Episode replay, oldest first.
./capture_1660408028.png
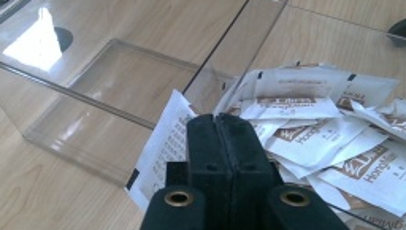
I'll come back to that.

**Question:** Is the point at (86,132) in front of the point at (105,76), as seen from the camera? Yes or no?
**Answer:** yes

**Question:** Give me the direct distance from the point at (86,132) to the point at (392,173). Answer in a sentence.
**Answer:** The distance is about 198 mm.

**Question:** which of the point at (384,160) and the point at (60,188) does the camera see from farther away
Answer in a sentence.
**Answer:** It's the point at (60,188).

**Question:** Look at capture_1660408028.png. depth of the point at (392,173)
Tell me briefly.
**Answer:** Approximately 216 mm.

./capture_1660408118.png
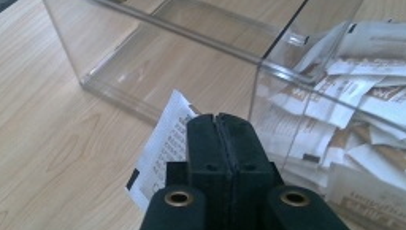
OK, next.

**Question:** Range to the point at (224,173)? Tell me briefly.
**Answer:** Roughly 79 mm from the viewpoint.

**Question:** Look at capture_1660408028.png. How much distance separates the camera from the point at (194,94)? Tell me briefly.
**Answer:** Maybe 203 mm.

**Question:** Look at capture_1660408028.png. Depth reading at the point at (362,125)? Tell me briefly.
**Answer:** About 243 mm.

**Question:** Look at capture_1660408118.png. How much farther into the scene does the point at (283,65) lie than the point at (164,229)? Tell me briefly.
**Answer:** Approximately 102 mm.

